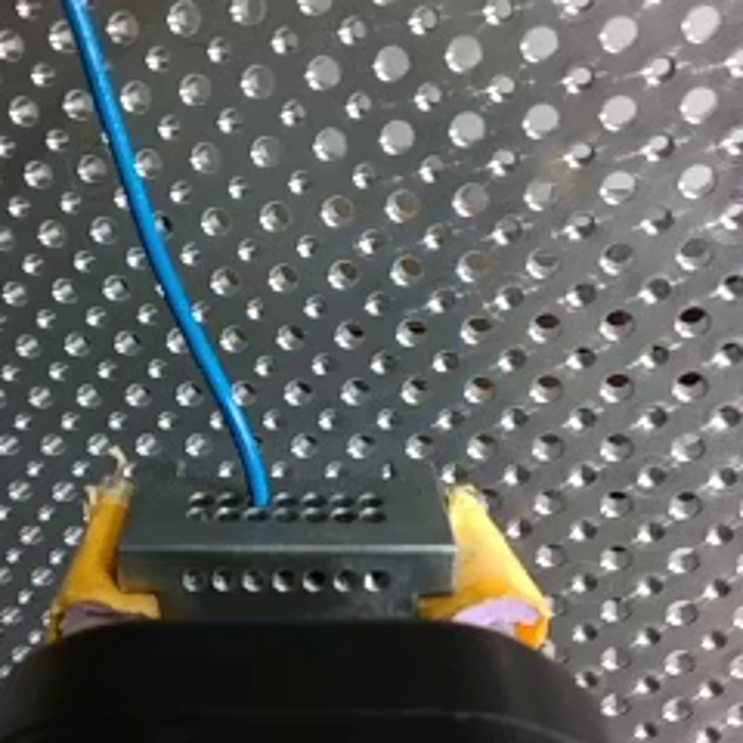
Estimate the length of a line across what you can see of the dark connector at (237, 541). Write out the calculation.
Real span ≈ 4.0 cm
Endpoints: (119, 540), (453, 545)
Span in the image = √((453 − 119)² + (545 − 540)²) = 334 px
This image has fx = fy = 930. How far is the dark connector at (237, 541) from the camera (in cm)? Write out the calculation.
Depth = focal length × real span / span in the image = 930 × 4.0 / 334 = 11.1 cm
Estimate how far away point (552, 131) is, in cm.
25.9
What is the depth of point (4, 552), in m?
0.382
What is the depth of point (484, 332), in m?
0.291
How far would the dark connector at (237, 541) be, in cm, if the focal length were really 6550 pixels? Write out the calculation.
Depth = focal length × real span / span in the image = 6550 × 4.0 / 334 = 78.4 cm
